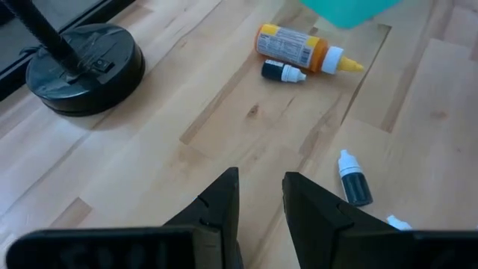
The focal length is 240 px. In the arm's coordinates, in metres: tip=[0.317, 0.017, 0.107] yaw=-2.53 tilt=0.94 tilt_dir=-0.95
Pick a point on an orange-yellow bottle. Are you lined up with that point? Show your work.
Orange-yellow bottle: at (284, 44)
Spot straight below the gripper: (256, 231)
Gap right in the picture ≈ 0.037 m
Gap up in the picture ≈ 0.183 m
Picture right, in the arm's axes = (cos(yaw), sin(yaw)) = (cos(-2.53), sin(-2.53)) = (-0.819, -0.574)
Picture up, in the arm's axes = (-sin(yaw), cos(yaw)) = (0.574, -0.819)
Move = gap right × picture right + gap up × picture up = 0.037 × (-0.819, -0.574) + 0.183 × (0.574, -0.819) = (0.075, -0.171) m
Goal = tip + move = (0.317, 0.017) + (0.075, -0.171) = (0.392, -0.154) m
Distance to move = √(0.075² + (-0.171)²) = 0.187 m
Lined up (within 0.02 m)? 0.187 ≥ 0.02, so no
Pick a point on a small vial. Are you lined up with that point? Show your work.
Small vial: at (354, 184)
Spot straight below the gripper: (256, 231)
Gap right in the picture ≈ 0.080 m
Gap up in the picture ≈ 0.031 m
Picture right, in the arm's axes = (cos(yaw), sin(yaw)) = (cos(-2.53), sin(-2.53)) = (-0.819, -0.574)
Picture up, in the arm's axes = (-sin(yaw), cos(yaw)) = (0.574, -0.819)
Move = gap right × picture right + gap up × picture up = 0.080 × (-0.819, -0.574) + 0.031 × (0.574, -0.819) = (-0.048, -0.071) m
Goal = tip + move = (0.317, 0.017) + (-0.048, -0.071) = (0.269, -0.054) m
Distance to move = √((-0.048)² + (-0.071)²) = 0.086 m
Lined up (within 0.02 m)? 0.086 ≥ 0.02, so no
